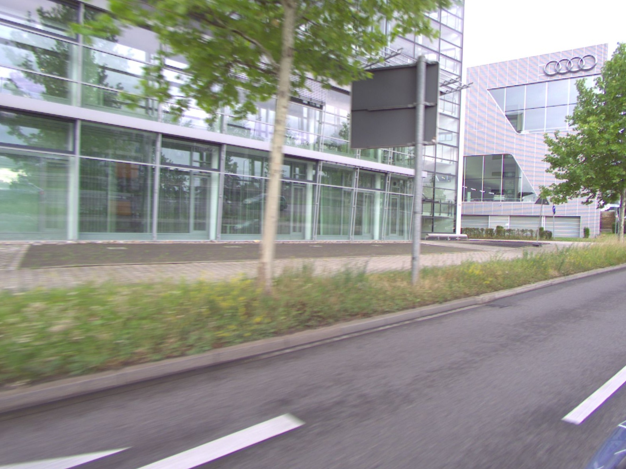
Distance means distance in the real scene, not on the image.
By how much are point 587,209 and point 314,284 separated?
5525 cm

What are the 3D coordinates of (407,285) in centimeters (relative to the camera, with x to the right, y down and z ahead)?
(175, 91, 732)

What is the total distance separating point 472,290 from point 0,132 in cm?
1465

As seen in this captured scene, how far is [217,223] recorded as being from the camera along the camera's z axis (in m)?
16.5

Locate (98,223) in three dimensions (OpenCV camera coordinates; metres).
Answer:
(-7.53, -0.36, 13.85)

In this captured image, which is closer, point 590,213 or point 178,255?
point 178,255

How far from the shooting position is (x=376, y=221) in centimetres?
2341

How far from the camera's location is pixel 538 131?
2064 inches

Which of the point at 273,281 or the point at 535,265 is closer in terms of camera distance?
the point at 273,281

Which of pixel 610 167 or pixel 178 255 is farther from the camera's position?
pixel 610 167

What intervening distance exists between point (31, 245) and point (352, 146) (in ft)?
32.0

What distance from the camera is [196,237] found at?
16.7 metres

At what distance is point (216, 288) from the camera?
5754 mm

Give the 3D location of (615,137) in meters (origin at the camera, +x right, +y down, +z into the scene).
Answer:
(15.05, -4.64, 19.65)

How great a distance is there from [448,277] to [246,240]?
10289 mm

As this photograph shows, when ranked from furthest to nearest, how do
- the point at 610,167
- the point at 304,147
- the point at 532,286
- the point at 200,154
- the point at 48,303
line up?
the point at 610,167 → the point at 304,147 → the point at 200,154 → the point at 532,286 → the point at 48,303

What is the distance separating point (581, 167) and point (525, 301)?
51.9 feet

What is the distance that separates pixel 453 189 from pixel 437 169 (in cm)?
215

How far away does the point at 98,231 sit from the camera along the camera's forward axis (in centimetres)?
1390

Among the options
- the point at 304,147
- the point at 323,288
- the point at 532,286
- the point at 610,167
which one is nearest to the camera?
the point at 323,288

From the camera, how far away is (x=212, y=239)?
53.6 ft

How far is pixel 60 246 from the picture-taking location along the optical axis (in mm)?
11685

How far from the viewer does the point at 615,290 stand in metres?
9.87
